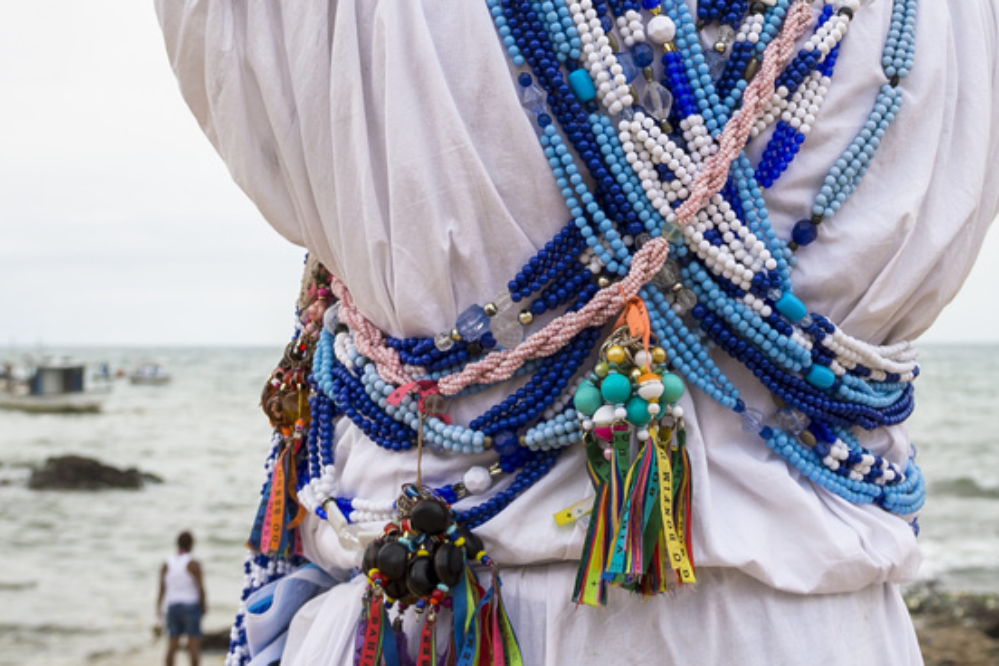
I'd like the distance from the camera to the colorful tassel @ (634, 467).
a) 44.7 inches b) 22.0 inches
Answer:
a
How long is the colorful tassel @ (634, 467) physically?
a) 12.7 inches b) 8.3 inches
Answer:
b
